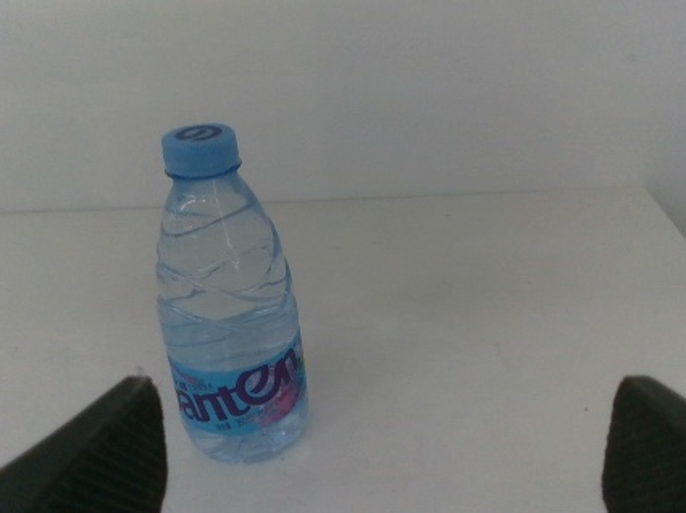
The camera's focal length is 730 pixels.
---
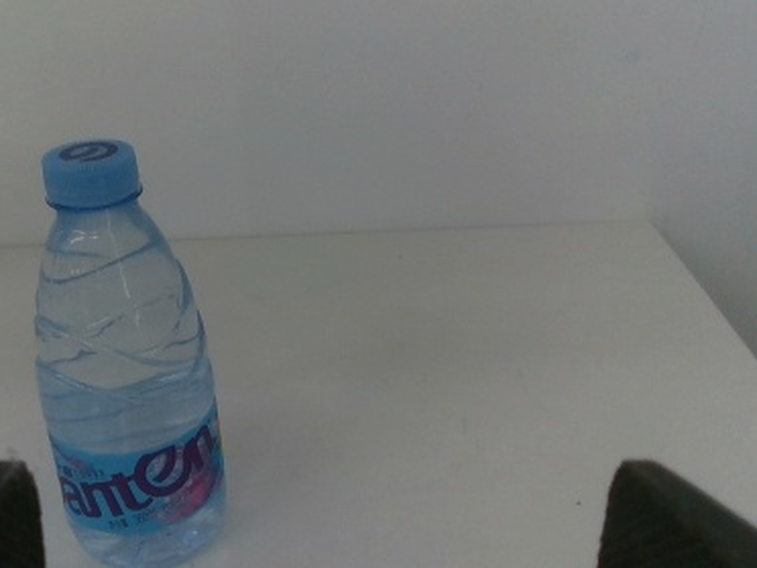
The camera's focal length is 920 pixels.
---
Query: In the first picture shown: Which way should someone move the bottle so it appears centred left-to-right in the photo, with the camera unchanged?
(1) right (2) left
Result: (1) right
